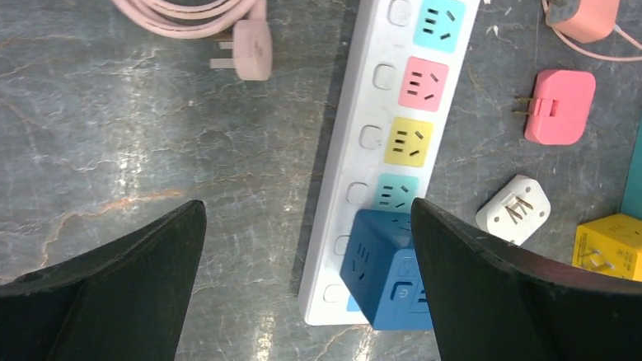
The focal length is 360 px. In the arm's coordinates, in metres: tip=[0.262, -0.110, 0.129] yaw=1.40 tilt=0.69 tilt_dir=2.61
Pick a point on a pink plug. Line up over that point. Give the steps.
Pink plug: pixel (564, 91)
Where the gripper would land: (262, 151)
Gap right in the image ≈ 0.259 m
Gap up in the image ≈ 0.040 m
Image right, in the arm's axes = (cos(yaw), sin(yaw)) = (cos(1.40), sin(1.40)) = (0.170, 0.985)
Image up, in the arm's axes = (-sin(yaw), cos(yaw)) = (-0.985, 0.170)
Move = gap right * image right + gap up * image up = 0.259 * (0.170, 0.985) + 0.040 * (-0.985, 0.170) = (0.005, 0.262) m
Target = tip + move = (0.262, -0.110) + (0.005, 0.262) = (0.267, 0.152) m
Length of the move = sqrt(0.005^2 + 0.262^2) = 0.262 m
Lined up before moving (within 0.02 m)? 0.262 >= 0.02, so no
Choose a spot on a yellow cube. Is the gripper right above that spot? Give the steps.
Yellow cube: pixel (615, 239)
Where the gripper would land: (262, 151)
Gap right in the image ≈ 0.338 m
Gap up in the image ≈ -0.104 m
Image right, in the arm's axes = (cos(yaw), sin(yaw)) = (cos(1.40), sin(1.40)) = (0.170, 0.985)
Image up, in the arm's axes = (-sin(yaw), cos(yaw)) = (-0.985, 0.170)
Move = gap right * image right + gap up * image up = 0.338 * (0.170, 0.985) + (-0.104) * (-0.985, 0.170) = (0.160, 0.315) m
Target = tip + move = (0.262, -0.110) + (0.160, 0.315) = (0.422, 0.205) m
Length of the move = sqrt(0.160^2 + 0.315^2) = 0.353 m
Lined up (within 0.02 m)? 0.353 >= 0.02, so no
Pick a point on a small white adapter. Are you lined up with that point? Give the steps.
Small white adapter: pixel (510, 217)
Where the gripper would land: (262, 151)
Gap right in the image ≈ 0.224 m
Gap up in the image ≈ -0.074 m
Image right, in the arm's axes = (cos(yaw), sin(yaw)) = (cos(1.40), sin(1.40)) = (0.170, 0.985)
Image up, in the arm's axes = (-sin(yaw), cos(yaw)) = (-0.985, 0.170)
Move = gap right * image right + gap up * image up = 0.224 * (0.170, 0.985) + (-0.074) * (-0.985, 0.170) = (0.111, 0.208) m
Target = tip + move = (0.262, -0.110) + (0.111, 0.208) = (0.373, 0.098) m
Length of the move = sqrt(0.111^2 + 0.208^2) = 0.236 m
Lined up (within 0.02 m)? 0.236 >= 0.02, so no
